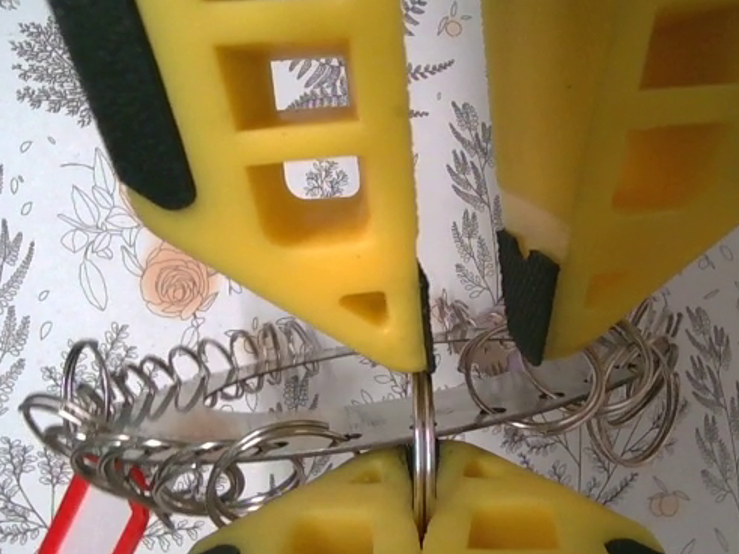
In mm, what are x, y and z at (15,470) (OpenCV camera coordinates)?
(-129, 71, 227)

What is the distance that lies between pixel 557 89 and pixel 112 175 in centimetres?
21.7

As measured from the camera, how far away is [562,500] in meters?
0.07

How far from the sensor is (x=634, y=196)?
63mm

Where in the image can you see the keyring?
[228,417]

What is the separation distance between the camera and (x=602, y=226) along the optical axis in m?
0.06

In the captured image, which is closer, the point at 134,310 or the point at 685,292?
the point at 134,310

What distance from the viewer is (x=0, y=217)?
23.4cm

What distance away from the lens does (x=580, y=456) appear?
24.9 cm

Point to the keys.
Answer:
[85, 545]

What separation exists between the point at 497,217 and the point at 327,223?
20.1cm

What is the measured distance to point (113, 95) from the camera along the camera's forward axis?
4.8 centimetres

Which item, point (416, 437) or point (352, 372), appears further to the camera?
point (352, 372)

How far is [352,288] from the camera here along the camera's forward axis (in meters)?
0.06

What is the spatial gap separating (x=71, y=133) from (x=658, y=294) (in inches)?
10.23

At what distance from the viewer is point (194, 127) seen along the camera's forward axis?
5.1 centimetres

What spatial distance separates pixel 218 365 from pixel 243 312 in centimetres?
2.2

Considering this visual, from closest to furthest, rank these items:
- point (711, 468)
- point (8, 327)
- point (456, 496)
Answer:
point (456, 496)
point (8, 327)
point (711, 468)

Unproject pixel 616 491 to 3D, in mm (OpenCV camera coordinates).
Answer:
(107, 93, 250)
